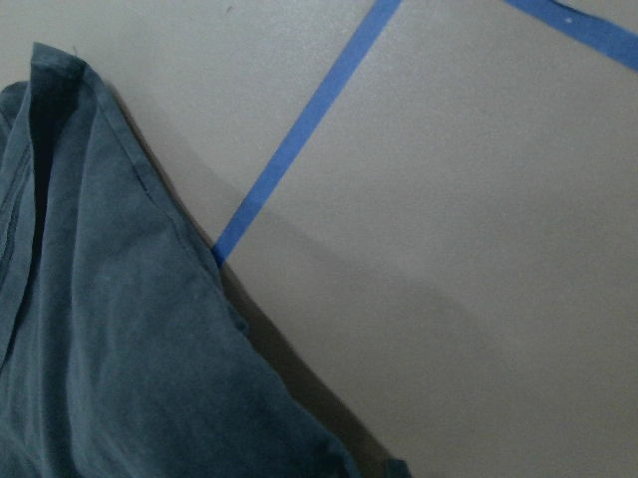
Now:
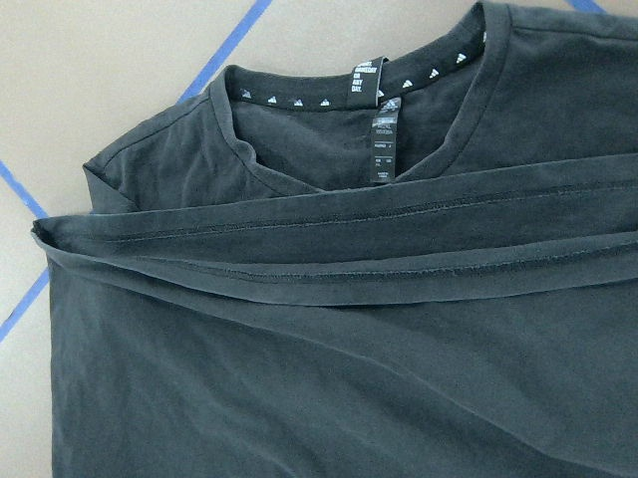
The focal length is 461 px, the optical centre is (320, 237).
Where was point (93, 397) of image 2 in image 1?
out of view
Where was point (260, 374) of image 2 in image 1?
out of view
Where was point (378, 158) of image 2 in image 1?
out of view
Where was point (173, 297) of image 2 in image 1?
out of view
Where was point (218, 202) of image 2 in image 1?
out of view
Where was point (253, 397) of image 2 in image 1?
out of view
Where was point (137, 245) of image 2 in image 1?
out of view
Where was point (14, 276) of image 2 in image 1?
out of view
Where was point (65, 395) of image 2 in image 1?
out of view
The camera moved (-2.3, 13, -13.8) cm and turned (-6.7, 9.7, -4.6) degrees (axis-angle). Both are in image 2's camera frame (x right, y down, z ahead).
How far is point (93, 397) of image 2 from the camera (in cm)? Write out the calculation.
Match in image 1: out of view, so can't triangulate
Depth by eye ≈ 39.2 cm
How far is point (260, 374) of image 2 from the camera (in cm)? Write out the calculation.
Match in image 1: out of view, so can't triangulate
Depth by eye ≈ 34.7 cm
